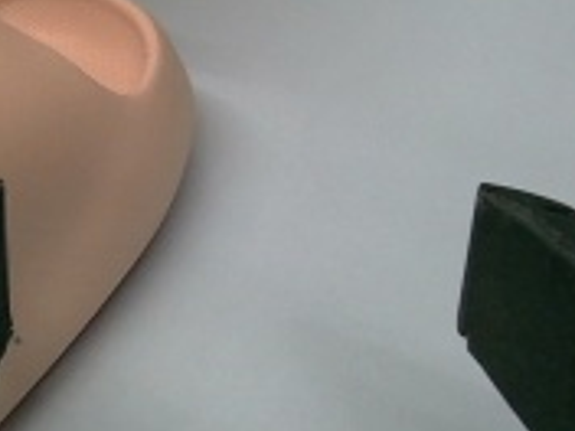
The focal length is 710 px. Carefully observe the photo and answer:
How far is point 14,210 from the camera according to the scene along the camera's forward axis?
0.457 feet

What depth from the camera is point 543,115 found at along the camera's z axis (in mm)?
238

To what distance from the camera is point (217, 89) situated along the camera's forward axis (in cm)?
24.7

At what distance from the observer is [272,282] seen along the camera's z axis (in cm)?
18.3

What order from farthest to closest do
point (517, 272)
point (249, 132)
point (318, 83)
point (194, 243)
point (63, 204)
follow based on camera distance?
1. point (318, 83)
2. point (249, 132)
3. point (194, 243)
4. point (63, 204)
5. point (517, 272)

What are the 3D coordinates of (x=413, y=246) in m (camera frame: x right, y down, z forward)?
(0.032, 0.008, 0.194)

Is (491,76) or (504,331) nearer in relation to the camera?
(504,331)

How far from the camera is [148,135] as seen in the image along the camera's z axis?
0.178 meters

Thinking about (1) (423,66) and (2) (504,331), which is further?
(1) (423,66)

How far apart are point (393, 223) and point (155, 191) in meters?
0.066

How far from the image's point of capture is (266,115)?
0.235 metres

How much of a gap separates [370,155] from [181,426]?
105 millimetres

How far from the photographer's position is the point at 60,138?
0.501 ft

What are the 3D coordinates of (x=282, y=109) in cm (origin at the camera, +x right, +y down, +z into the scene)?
(-0.2, -3.6, 23.9)

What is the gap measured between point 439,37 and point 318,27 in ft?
0.147

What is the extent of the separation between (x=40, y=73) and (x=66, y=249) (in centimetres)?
4.2

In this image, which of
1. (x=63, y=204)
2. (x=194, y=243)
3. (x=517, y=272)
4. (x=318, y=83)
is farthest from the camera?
(x=318, y=83)

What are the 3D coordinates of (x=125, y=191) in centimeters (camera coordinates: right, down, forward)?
(-3.9, -0.6, 16.7)

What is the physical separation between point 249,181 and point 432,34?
0.108m

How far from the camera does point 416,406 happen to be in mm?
159

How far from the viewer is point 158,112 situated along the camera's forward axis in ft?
0.606

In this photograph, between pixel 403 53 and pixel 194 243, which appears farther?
pixel 403 53

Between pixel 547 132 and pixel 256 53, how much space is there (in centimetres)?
10.2
